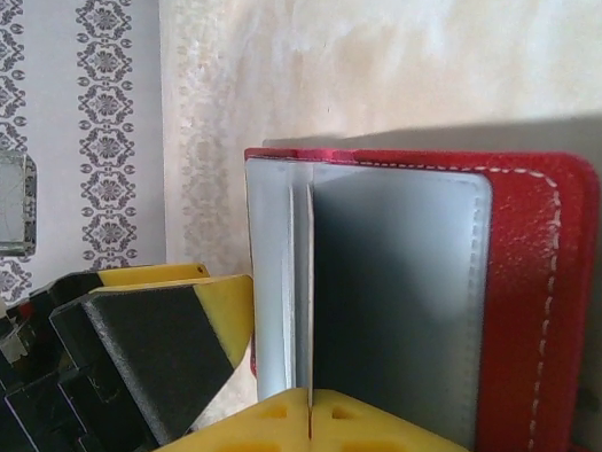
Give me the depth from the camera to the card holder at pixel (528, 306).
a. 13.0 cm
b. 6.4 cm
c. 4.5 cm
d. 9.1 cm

b. 6.4 cm

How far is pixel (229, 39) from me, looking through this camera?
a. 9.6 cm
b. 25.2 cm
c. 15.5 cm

b. 25.2 cm

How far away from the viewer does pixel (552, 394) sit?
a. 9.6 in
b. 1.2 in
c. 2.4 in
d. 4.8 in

c. 2.4 in

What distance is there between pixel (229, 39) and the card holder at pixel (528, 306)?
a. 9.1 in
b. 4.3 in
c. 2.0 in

a. 9.1 in

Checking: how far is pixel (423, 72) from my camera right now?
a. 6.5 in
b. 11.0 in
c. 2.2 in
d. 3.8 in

d. 3.8 in

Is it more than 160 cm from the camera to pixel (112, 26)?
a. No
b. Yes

a. No

